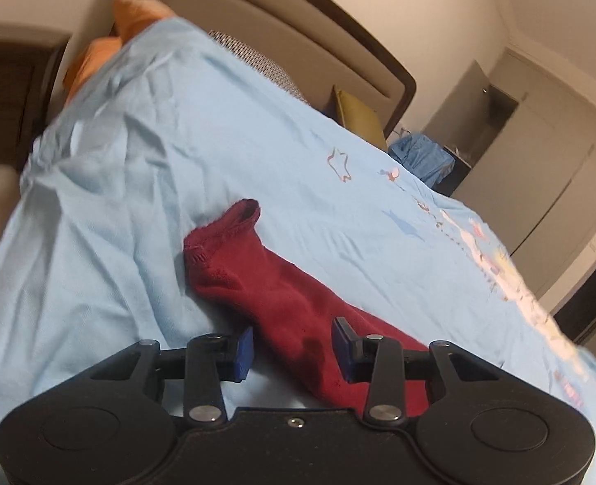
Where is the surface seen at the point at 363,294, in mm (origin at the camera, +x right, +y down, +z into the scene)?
(58, 46, 264)

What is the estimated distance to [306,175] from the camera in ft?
1.22

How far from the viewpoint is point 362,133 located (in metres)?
1.51

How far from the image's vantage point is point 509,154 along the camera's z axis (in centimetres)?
226.4

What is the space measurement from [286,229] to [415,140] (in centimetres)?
255.9

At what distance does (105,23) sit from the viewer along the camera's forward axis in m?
0.81

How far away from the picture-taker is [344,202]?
432 mm

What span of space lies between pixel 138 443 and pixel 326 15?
5.484 feet

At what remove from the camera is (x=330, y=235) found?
1.050 ft

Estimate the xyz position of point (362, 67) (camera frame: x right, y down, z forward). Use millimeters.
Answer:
(370, -1004, 1537)

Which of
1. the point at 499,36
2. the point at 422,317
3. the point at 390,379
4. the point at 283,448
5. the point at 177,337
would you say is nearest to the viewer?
the point at 283,448

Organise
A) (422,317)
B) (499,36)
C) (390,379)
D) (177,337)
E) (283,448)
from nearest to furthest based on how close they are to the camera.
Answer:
1. (283,448)
2. (390,379)
3. (177,337)
4. (422,317)
5. (499,36)

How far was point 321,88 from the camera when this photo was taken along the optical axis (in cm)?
147.0

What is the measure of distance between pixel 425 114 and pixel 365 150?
6.897 ft

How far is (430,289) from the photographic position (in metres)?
0.38

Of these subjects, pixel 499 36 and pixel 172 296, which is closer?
pixel 172 296

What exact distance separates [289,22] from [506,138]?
229.0 centimetres

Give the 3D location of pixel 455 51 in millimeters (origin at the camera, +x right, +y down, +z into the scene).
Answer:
(1339, -1632, 1994)

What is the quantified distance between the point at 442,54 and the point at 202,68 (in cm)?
254.3

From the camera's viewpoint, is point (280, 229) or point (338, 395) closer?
point (338, 395)

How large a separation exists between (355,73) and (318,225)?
61.65 inches

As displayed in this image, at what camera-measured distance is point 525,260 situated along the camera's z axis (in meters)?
2.17

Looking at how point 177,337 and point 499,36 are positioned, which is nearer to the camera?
point 177,337
